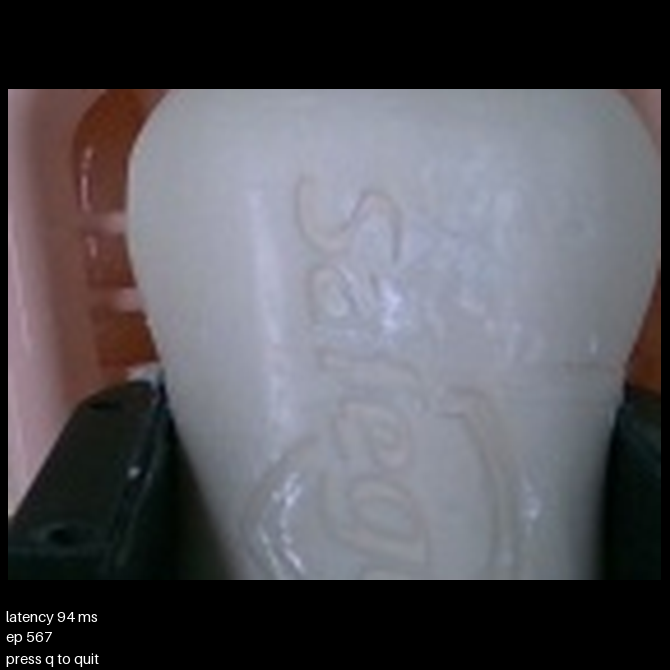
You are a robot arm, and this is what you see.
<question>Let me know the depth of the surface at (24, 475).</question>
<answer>10.1 cm</answer>
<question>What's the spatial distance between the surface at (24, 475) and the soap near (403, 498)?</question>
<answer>4.9 cm</answer>
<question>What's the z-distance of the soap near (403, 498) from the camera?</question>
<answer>6.7 cm</answer>
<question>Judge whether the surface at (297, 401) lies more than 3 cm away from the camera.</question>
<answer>yes</answer>
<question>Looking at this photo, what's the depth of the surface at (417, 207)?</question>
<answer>7.1 cm</answer>
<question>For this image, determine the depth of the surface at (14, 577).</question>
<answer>6.4 cm</answer>
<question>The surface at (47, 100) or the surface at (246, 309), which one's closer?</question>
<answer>the surface at (246, 309)</answer>
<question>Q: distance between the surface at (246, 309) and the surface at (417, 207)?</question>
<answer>1.4 cm</answer>
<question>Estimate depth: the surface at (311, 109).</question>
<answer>7.5 cm</answer>
